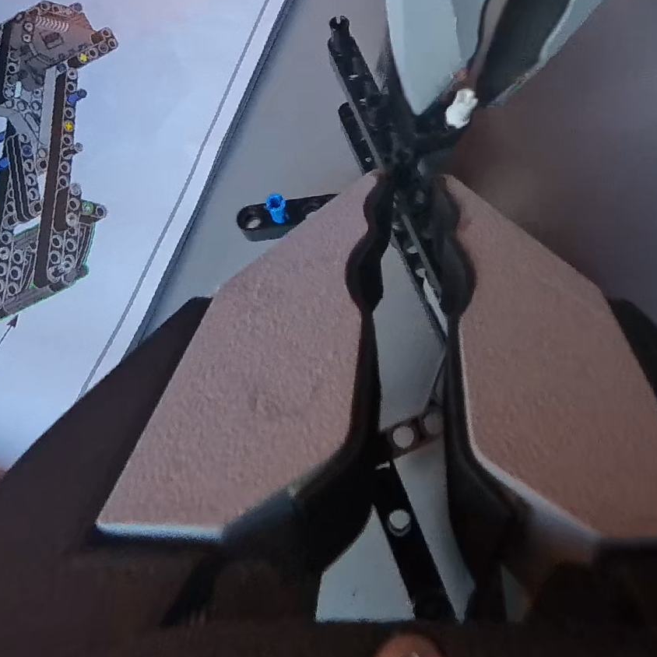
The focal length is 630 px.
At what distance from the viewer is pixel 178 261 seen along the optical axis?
203 mm

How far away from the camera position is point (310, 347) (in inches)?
3.50

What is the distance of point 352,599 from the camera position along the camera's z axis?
175mm

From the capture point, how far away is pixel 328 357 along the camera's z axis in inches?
3.43

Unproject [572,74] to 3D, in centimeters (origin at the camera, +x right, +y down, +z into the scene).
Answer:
(8.6, -8.9, 19.9)

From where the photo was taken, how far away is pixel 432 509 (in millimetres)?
177

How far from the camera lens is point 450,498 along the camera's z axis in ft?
0.272

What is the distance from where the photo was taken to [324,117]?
208 mm

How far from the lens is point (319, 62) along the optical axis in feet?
0.699

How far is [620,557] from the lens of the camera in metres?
0.063
